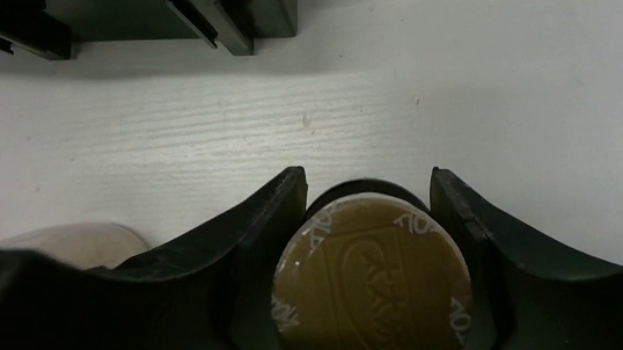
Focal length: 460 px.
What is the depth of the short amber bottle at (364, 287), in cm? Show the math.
True size ≈ 3.2 cm
Edges: (272, 287), (471, 287)
Size in pixels = 471 - 272 = 199 px
Depth = focal length * true size / size in pixels = 460 * 3.2 / 199 = 7.4 cm
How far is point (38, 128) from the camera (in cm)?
21.4
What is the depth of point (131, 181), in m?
0.21
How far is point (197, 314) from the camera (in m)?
0.06
